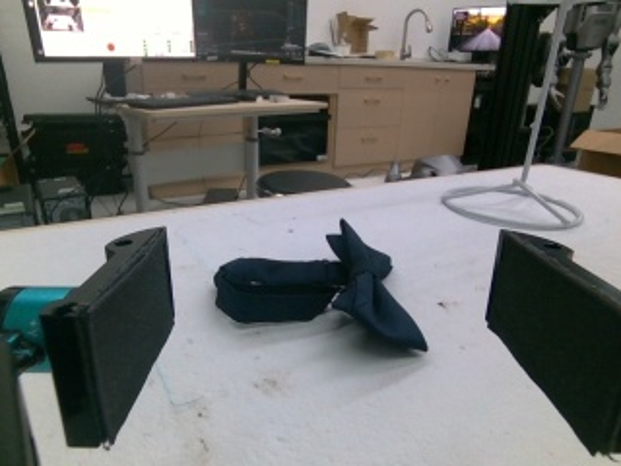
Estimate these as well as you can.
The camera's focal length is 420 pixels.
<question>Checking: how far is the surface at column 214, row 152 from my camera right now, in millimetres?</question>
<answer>1979 mm</answer>
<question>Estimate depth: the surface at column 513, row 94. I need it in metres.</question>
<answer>1.513 m</answer>
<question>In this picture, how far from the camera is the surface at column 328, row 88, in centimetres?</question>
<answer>289.1 cm</answer>
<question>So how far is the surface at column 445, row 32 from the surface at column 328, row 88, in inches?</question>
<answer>58.6 in</answer>
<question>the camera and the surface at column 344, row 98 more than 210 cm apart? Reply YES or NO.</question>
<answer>YES</answer>
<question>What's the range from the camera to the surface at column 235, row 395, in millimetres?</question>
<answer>183 mm</answer>
